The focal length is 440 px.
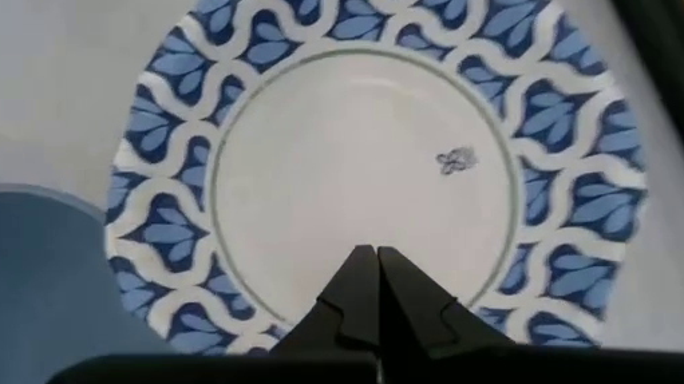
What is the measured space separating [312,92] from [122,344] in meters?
0.154

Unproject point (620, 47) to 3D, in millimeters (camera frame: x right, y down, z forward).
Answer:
(149, -77, 232)

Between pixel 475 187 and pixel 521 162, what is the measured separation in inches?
0.88

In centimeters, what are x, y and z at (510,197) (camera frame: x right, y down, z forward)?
(7.5, 0.2, 19.4)

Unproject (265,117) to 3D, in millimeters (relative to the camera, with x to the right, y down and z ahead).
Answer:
(-37, -36, 206)

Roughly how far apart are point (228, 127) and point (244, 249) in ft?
0.183

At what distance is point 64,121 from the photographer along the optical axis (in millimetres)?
253

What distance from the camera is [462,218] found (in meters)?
0.198

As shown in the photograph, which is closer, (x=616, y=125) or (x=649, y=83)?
(x=616, y=125)

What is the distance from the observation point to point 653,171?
0.221 m

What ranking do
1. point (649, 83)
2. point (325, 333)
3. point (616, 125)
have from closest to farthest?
point (325, 333) → point (616, 125) → point (649, 83)

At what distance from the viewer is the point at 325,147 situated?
0.212 meters

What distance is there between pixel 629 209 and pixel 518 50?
0.078 metres

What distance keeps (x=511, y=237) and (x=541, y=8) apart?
9.6cm

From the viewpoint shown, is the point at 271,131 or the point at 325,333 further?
the point at 271,131

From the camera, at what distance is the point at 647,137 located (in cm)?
22.4

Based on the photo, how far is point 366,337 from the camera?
2.45 inches

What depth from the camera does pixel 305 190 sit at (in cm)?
20.8

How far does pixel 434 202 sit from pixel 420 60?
69 millimetres

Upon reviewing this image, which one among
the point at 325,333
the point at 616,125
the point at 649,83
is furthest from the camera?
the point at 649,83

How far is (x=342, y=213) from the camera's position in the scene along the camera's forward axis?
0.206m

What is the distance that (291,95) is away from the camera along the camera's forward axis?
0.210 m
